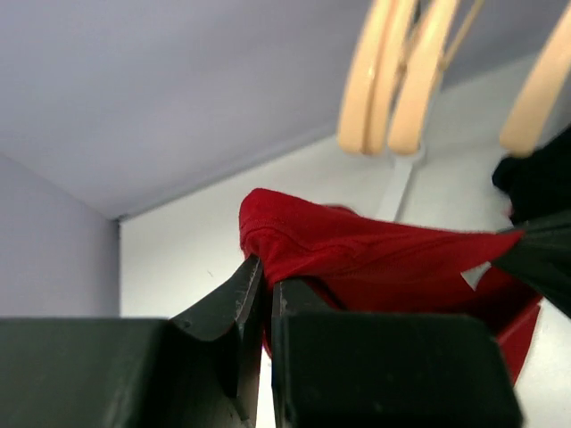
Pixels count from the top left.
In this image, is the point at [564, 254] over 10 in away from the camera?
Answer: no
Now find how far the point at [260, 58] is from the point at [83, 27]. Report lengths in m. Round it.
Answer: 0.25
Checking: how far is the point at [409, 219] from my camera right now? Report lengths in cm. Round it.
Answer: 56
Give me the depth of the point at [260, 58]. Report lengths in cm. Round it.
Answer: 55
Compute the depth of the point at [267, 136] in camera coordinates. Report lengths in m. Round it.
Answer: 0.69
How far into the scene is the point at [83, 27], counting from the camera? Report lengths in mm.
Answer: 454
